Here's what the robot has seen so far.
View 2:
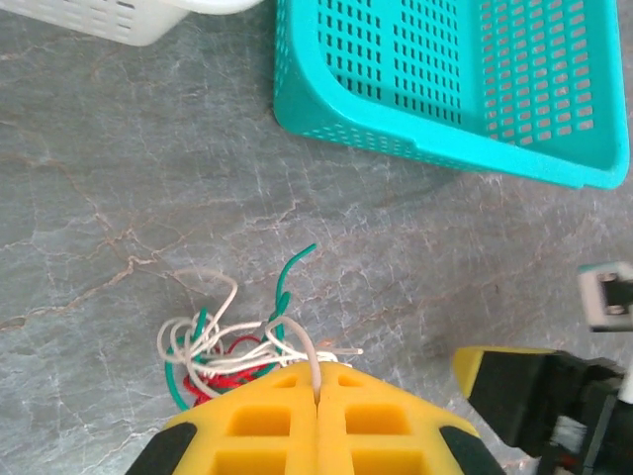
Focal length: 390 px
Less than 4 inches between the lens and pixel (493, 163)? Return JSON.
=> {"result": false}
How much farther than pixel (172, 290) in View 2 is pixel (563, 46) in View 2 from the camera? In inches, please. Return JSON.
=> {"result_in": 3.2}
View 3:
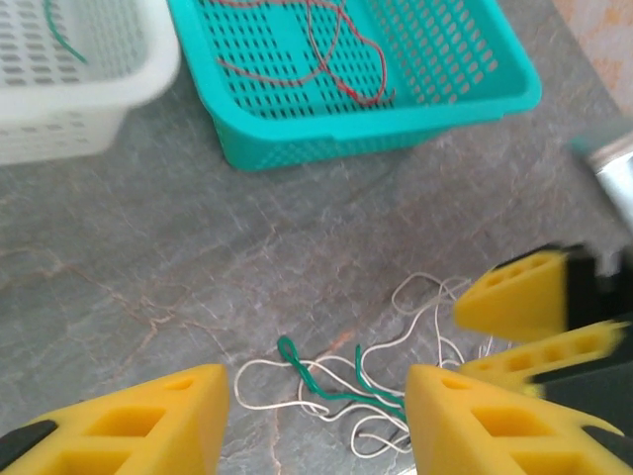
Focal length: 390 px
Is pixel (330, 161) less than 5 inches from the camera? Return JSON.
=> {"result": false}
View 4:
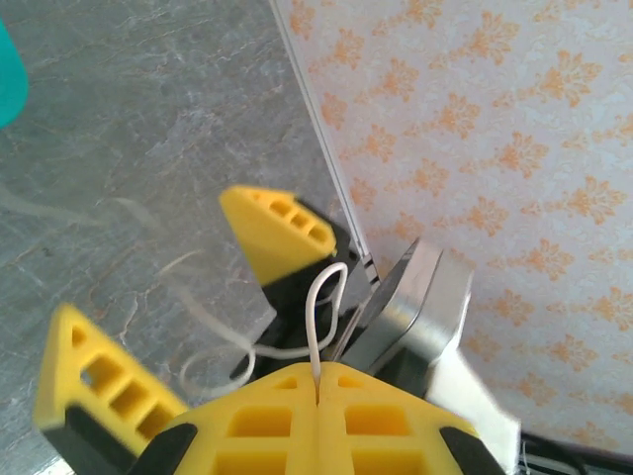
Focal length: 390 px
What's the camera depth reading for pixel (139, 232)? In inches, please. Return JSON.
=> {"result_in": 13.9}
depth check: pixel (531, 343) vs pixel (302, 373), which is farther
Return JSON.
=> {"result": "pixel (531, 343)"}
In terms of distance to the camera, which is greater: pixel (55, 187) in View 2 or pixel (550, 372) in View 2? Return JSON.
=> {"result": "pixel (550, 372) in View 2"}
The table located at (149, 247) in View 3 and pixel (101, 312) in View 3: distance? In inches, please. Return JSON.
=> {"result_in": 1.9}
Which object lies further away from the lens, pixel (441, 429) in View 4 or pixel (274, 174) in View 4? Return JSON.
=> {"result": "pixel (274, 174) in View 4"}
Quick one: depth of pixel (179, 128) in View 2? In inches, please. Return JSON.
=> {"result_in": 9.0}
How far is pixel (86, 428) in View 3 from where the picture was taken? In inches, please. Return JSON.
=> {"result_in": 2.5}
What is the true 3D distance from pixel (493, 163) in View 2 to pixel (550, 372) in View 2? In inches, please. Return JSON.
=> {"result_in": 5.1}
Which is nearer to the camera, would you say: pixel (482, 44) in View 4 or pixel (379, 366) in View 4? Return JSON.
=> {"result": "pixel (379, 366) in View 4"}
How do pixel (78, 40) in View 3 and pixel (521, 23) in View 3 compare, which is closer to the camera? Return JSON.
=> {"result": "pixel (78, 40) in View 3"}
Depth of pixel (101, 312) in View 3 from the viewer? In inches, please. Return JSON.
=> {"result_in": 9.2}
